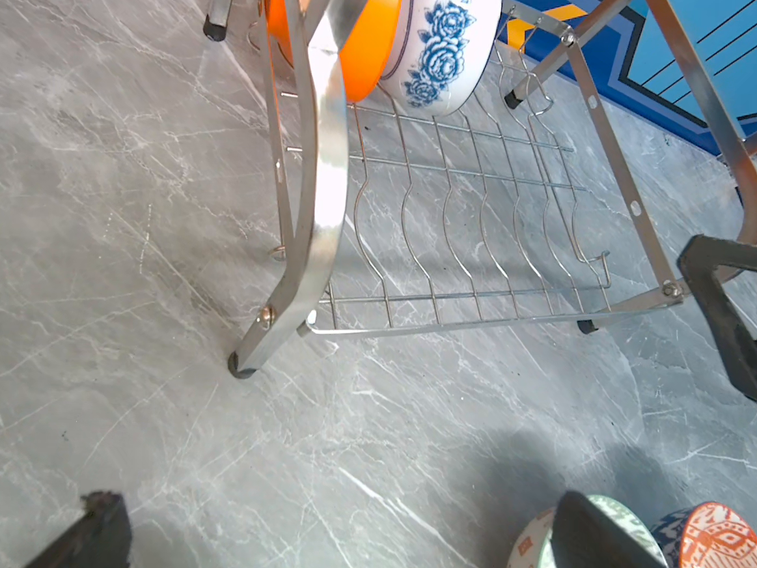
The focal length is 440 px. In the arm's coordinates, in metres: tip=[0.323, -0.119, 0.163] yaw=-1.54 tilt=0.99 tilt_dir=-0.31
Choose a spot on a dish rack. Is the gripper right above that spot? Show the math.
Dish rack: at (497, 264)
Where the gripper would land: (203, 506)
Error right in the image ≈ 0.218 m
Error up in the image ≈ 0.165 m
Image right, in the arm's axes = (cos(yaw), sin(yaw)) = (cos(-1.54), sin(-1.54)) = (0.031, -1.000)
Image up, in the arm's axes = (-sin(yaw), cos(yaw)) = (1.000, 0.031)
Move = error right × image right + error up × image up = 0.218 × (0.031, -1.000) + 0.165 × (1.000, 0.031) = (0.172, -0.213) m
Goal = tip + move = (0.323, -0.119) + (0.172, -0.213) = (0.495, -0.332) m
Length of the move = √(0.172² + (-0.213)²) = 0.274 m
Lined up (within 0.02 m)? 0.274 ≥ 0.02, so no
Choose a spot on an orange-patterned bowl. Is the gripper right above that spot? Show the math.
Orange-patterned bowl: at (367, 49)
Where the gripper would land: (203, 506)
Error right in the image ≈ 0.036 m
Error up in the image ≈ 0.196 m
Image right, in the arm's axes = (cos(yaw), sin(yaw)) = (cos(-1.54), sin(-1.54)) = (0.031, -1.000)
Image up, in the arm's axes = (-sin(yaw), cos(yaw)) = (1.000, 0.031)
Move = error right × image right + error up × image up = 0.036 × (0.031, -1.000) + 0.196 × (1.000, 0.031) = (0.197, -0.030) m
Goal = tip + move = (0.323, -0.119) + (0.197, -0.030) = (0.520, -0.149) m
Length of the move = √(0.197² + (-0.030)²) = 0.199 m
Lined up (within 0.02 m)? 0.199 ≥ 0.02, so no
